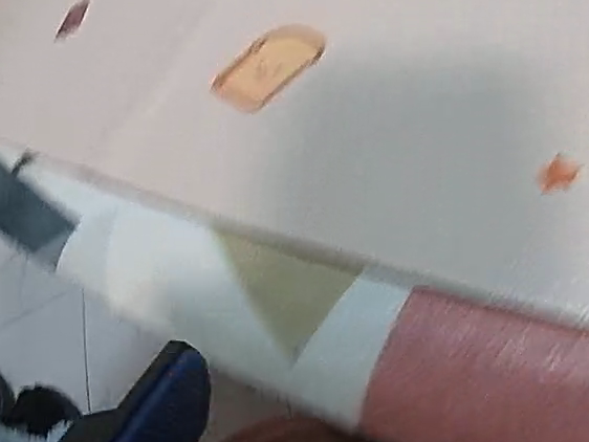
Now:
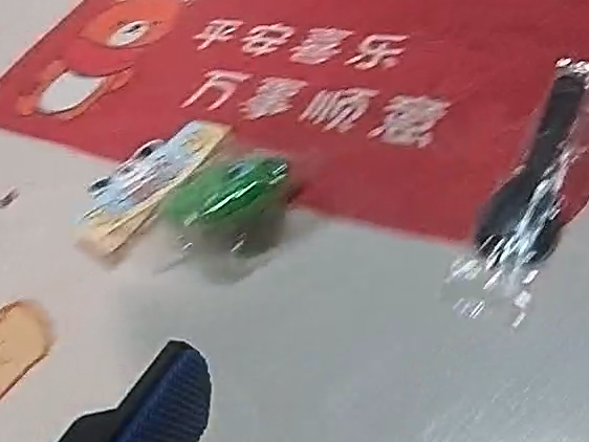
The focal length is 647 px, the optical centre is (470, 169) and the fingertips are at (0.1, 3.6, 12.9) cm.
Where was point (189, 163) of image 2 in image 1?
out of view
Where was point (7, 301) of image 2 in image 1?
[263, 33]
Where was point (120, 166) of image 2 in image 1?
out of view
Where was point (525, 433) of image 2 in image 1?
out of view
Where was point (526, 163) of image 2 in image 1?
out of view
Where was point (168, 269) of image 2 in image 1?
out of view
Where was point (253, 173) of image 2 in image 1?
out of view
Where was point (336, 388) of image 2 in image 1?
out of view
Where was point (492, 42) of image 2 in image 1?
out of view
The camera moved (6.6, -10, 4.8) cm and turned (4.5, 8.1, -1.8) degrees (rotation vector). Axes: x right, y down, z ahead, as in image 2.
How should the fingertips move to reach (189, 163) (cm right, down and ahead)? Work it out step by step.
Match in image 1: out of view, so can't triangulate
Depth by eye ≈ 26.4 cm
Right of the camera ≈ -12.3 cm
Down from the camera ≈ -0.2 cm
From the fingertips = (right, down, depth) - fingertips = (-12.3, -0.2, 26.4) - (0.1, 3.6, 12.9) = (-12.4, -3.8, 13.5) cm
Would closing now pinch that exact spot? no
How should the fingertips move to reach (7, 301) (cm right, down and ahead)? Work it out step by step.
Match in image 1: (263, 33)
Lens distortion: too large to triangulate
Depth by eye ≈ 22.1 cm
Right of the camera ≈ -19.9 cm
Down from the camera ≈ 5.7 cm
From the fingertips = (right, down, depth) - fingertips = (-19.9, 5.7, 22.1) - (0.1, 3.6, 12.9) = (-20.0, 2.1, 9.2) cm
Would closing now pinch that exact spot? no
